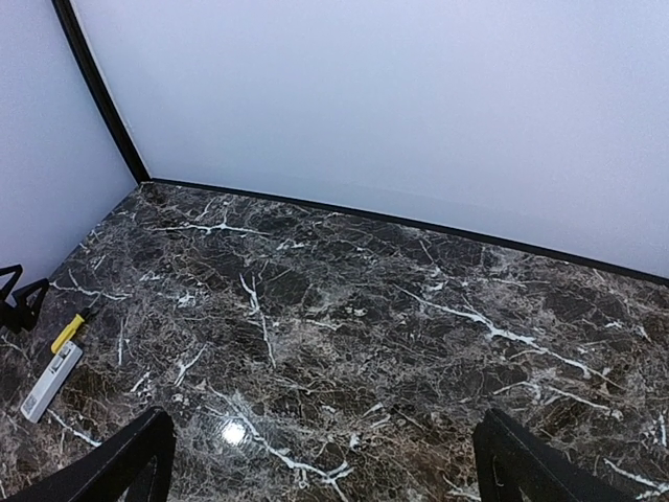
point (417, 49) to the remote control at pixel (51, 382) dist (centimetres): 69.1
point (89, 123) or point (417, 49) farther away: point (89, 123)
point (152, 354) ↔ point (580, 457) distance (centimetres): 54.8
